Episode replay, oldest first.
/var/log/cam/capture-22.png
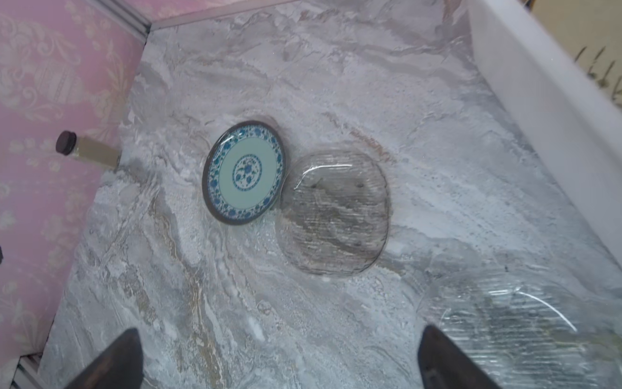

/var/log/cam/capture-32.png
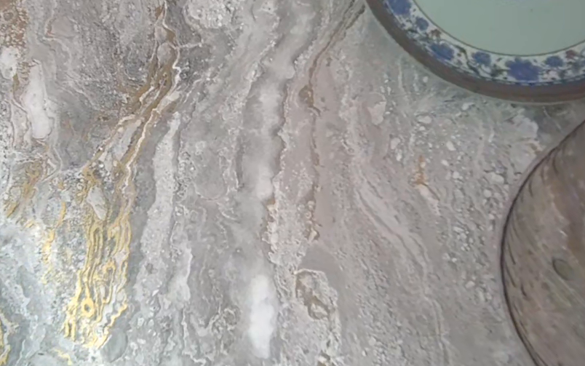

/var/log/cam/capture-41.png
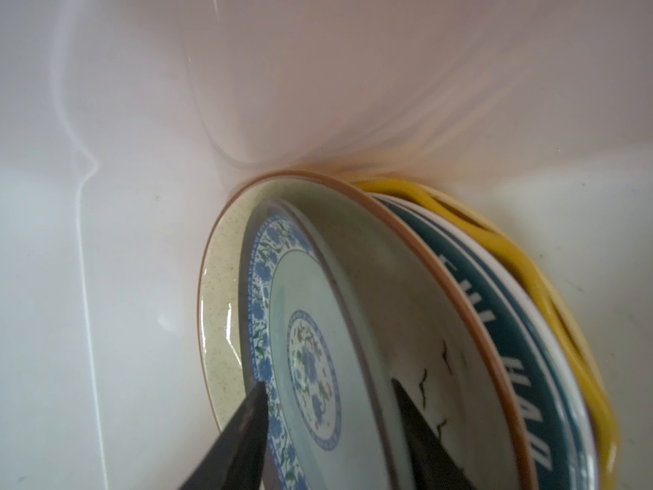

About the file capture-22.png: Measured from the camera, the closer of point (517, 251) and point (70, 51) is point (517, 251).
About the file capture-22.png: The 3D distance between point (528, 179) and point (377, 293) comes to 18 centimetres.
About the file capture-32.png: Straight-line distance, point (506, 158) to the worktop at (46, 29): 24 centimetres.
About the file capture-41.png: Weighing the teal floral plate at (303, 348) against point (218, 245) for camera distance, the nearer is the teal floral plate at (303, 348).
